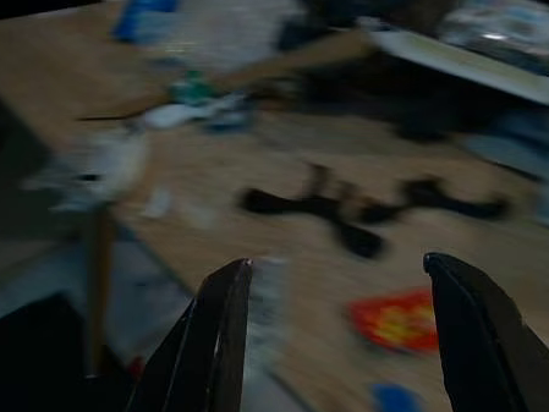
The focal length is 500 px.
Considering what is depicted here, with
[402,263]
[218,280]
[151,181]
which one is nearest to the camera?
[218,280]

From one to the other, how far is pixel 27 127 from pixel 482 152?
0.37 metres

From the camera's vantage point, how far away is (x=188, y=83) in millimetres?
437

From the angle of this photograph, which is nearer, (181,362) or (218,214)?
(181,362)

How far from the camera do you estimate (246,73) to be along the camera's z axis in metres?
0.43

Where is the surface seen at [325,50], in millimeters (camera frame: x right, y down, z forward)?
(41, -124, 396)

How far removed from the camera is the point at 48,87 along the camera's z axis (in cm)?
49.6

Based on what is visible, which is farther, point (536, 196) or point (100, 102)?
point (100, 102)

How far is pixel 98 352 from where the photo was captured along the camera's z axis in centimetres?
98.5

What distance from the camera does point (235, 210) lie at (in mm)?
325

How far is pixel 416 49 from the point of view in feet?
1.22

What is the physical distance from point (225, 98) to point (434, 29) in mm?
203

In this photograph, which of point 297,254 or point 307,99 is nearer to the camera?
point 297,254

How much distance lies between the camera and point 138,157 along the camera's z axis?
374 millimetres

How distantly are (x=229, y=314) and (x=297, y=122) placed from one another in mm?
351

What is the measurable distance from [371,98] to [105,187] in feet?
0.82

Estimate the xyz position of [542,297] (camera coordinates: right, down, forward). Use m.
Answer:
(0.141, 0.048, 0.257)

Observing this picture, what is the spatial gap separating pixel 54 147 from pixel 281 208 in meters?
0.19

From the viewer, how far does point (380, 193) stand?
336 millimetres

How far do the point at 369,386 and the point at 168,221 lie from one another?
16.3cm

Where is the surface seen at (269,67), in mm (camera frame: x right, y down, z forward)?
(-4, -116, 422)

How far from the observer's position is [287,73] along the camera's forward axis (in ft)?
1.32

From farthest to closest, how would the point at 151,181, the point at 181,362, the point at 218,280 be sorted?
the point at 151,181
the point at 218,280
the point at 181,362
